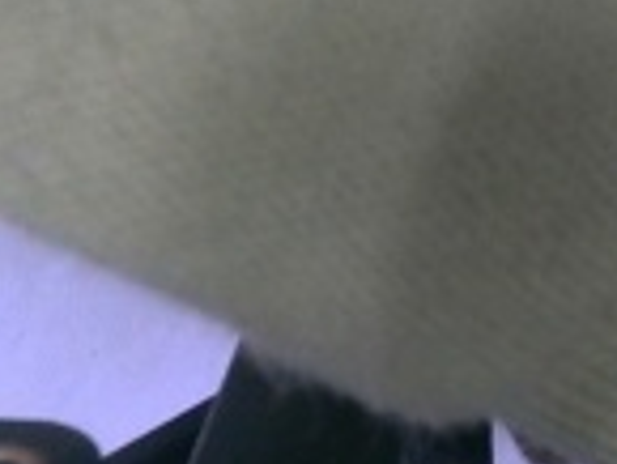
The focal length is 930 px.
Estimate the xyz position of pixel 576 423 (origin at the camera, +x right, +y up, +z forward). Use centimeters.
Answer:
(1.8, -1.3, 6.2)

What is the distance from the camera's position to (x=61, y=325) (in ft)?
0.376

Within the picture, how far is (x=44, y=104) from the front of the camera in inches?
3.02

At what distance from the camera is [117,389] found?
0.114 metres

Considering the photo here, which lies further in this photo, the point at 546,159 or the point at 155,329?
the point at 155,329

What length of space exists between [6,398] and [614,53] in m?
0.085

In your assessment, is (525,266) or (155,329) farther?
(155,329)

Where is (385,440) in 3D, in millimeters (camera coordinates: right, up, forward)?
(6, -15, 68)

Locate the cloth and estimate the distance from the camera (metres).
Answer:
[440,23], 0.064 metres

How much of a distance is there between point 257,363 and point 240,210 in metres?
0.015

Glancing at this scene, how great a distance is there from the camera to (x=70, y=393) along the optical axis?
0.116 m

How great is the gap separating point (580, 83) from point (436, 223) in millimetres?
14

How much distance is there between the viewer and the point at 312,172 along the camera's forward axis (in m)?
0.068

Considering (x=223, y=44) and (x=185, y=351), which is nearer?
(x=223, y=44)

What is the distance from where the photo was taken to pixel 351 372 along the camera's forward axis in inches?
2.78

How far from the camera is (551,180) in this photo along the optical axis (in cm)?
6.1

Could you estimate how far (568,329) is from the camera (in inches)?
2.41

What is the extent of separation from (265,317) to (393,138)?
17 mm
